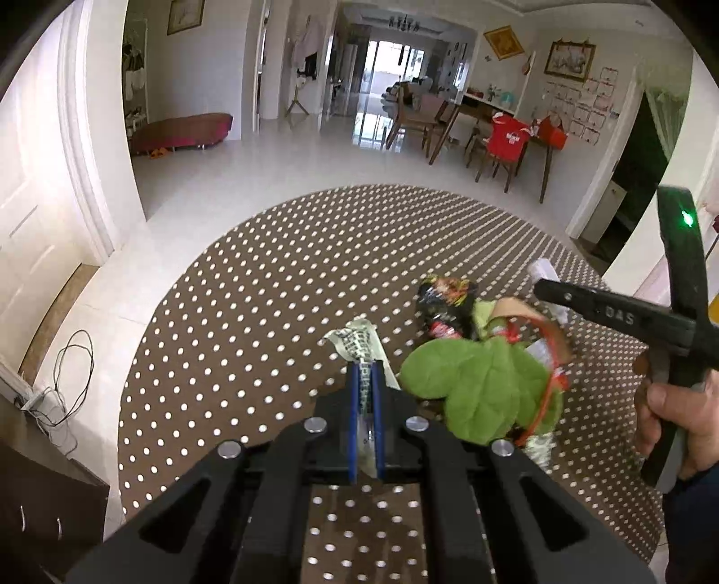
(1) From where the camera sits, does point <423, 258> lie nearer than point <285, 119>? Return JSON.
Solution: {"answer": true}
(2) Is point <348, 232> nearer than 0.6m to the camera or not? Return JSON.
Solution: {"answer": true}
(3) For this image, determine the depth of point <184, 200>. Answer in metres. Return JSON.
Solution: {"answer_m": 1.8}
